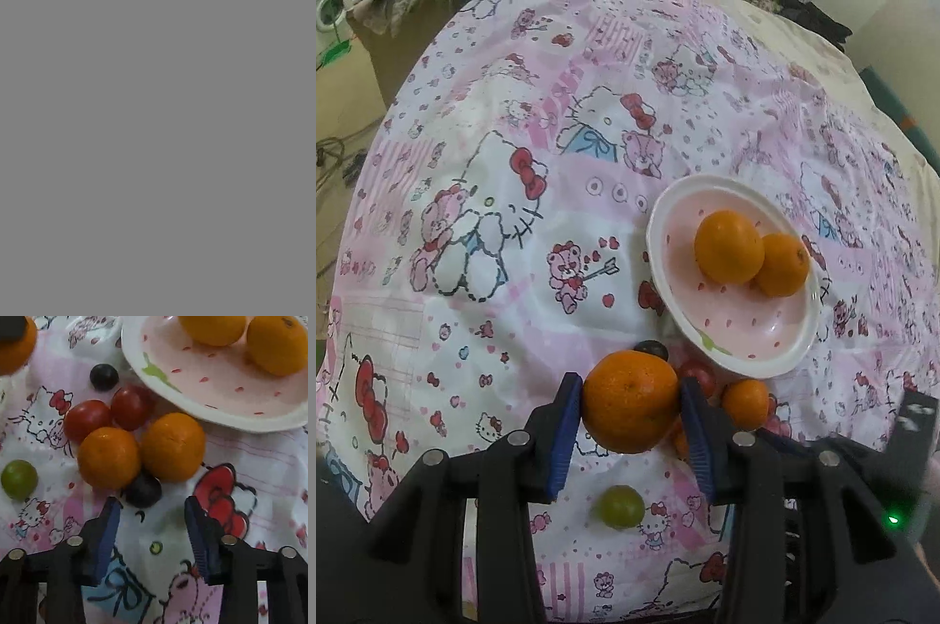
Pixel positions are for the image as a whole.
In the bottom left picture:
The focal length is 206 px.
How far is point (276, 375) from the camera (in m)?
0.152
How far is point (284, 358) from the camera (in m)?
0.127
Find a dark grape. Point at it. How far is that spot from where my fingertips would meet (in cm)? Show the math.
Where the fingertips would meet: pixel (153, 507), depth: about 12.9 cm
Dark grape: pixel (142, 491), depth: about 12.6 cm
Ahead = object depth - fingertip depth = 12.6 - 12.9 = -0.3 cm
Right of the fingertips: about -0.7 cm
Down from the fingertips: about -1.1 cm
Straight-line distance = sqrt(ahead^2 + right^2 + down^2) = sqrt((-0.3)^2 + (-0.7)^2 + (-1.1)^2) = 1.3 cm
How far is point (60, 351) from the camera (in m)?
0.179
